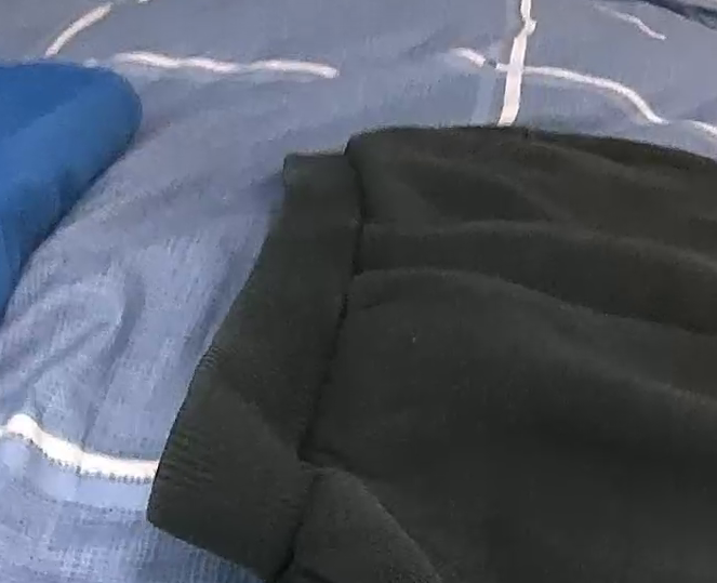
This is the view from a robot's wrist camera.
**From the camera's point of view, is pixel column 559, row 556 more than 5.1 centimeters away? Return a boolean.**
True

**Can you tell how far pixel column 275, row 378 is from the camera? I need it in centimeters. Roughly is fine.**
16 centimeters

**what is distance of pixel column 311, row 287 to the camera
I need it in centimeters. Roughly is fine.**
19 centimeters

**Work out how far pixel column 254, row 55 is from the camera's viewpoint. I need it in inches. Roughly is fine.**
15 inches

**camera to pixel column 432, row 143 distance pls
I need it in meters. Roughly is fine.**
0.28 meters

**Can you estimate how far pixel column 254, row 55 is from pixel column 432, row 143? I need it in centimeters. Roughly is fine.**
17 centimeters

